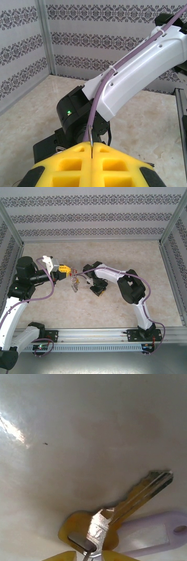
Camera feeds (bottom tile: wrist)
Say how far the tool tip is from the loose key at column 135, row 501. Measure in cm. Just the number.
3.6

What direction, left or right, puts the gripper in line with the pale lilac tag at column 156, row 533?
right

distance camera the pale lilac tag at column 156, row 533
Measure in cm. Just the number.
9.2

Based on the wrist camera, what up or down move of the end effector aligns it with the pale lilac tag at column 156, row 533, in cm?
up by 1.2

